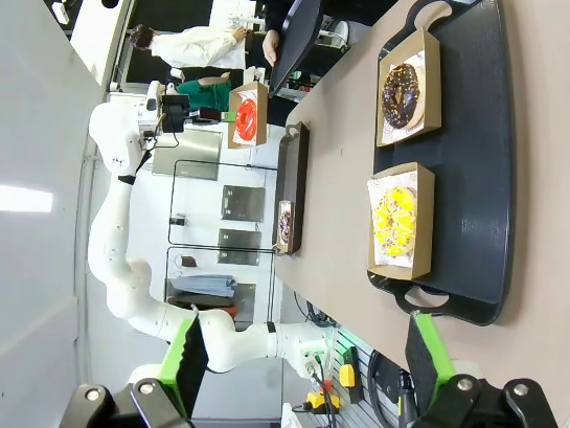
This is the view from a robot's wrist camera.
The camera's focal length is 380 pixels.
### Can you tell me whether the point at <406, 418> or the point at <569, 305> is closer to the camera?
point at <569, 305>

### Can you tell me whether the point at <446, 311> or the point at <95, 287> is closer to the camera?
point at <446, 311>

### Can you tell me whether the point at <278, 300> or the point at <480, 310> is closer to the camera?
point at <480, 310>

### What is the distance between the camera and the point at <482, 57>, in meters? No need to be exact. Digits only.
0.36

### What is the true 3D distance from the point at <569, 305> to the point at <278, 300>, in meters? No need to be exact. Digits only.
4.53

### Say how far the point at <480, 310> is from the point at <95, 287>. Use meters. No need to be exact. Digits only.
4.53

